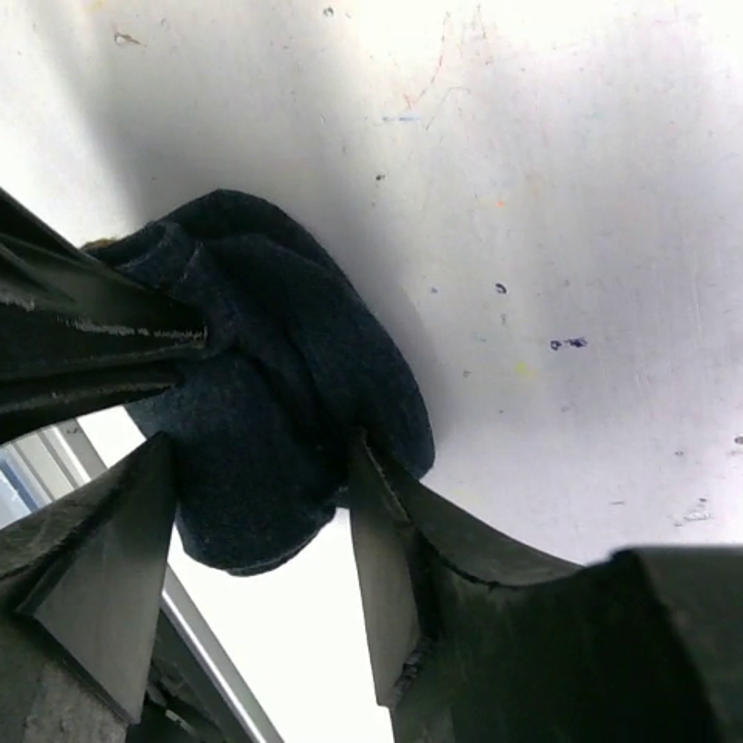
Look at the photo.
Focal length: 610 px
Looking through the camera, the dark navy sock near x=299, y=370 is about 13 cm away.
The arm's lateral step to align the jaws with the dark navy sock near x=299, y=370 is 1 cm right.
